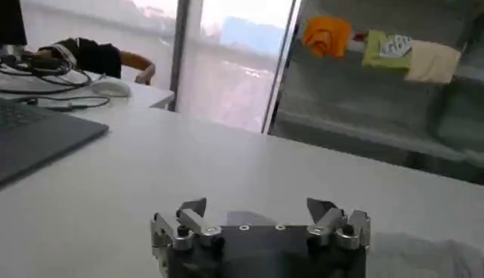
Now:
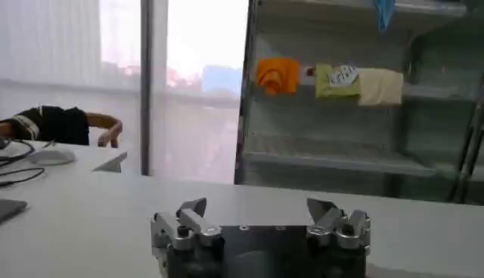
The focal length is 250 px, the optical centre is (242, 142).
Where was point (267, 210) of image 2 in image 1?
[319, 166]
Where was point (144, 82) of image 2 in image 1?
[179, 26]
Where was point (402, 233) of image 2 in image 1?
[446, 205]
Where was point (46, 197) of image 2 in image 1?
[120, 125]
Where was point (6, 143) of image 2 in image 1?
[67, 70]
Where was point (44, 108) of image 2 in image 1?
[81, 40]
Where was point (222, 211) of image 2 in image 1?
[280, 161]
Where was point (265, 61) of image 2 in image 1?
[316, 19]
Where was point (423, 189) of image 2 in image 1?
[446, 172]
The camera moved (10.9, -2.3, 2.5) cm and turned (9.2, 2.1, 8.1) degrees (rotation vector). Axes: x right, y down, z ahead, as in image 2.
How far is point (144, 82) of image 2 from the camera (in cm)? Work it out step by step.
In image 1: (179, 26)
Lens distortion: small
Without the rotation = (179, 26) rotated by (-9.2, -2.1, -8.1) degrees = (161, 81)
Disparity in x = 161 − 144 = 17 px
Pixels from centre = 161 − 242 = -81 px
Depth = (focal length × move right − pixels from centre × move ahead) / disparity = (250 × 10.9 − (-81) × 2.5) / 17 = (2725 − (-202.5)) / 17 = 2927.5 / 17 = 172.2 cm
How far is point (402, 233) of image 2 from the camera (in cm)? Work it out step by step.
In image 1: (446, 205)
Lens distortion: small
Without the rotation = (446, 205) rotated by (-9.2, -2.1, -8.1) degrees = (450, 217)
Disparity in x = 450 − 402 = 48 px
Pixels from centre = 450 − 242 = 208 px
Depth = (focal length × move right − pixels from centre × move ahead) / disparity = (250 × 10.9 − 208 × 2.5) / 48 = (2725 − 520) / 48 = 2205 / 48 = 45.9 cm
